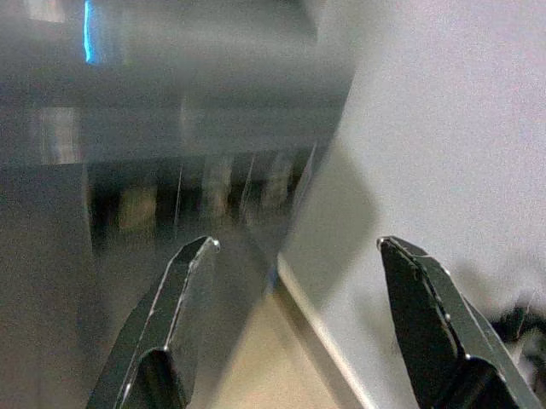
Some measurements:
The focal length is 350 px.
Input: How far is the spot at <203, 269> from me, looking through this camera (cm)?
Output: It's 9.5 cm away.
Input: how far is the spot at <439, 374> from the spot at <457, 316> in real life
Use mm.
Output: Approximately 13 mm.
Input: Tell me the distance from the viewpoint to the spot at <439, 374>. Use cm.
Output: The camera is 7.3 cm from the spot at <439, 374>.
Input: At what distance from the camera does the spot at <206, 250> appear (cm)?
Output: Maybe 9.9 cm.
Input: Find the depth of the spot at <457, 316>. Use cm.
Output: Maybe 7.3 cm.
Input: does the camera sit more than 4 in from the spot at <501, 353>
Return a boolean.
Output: false
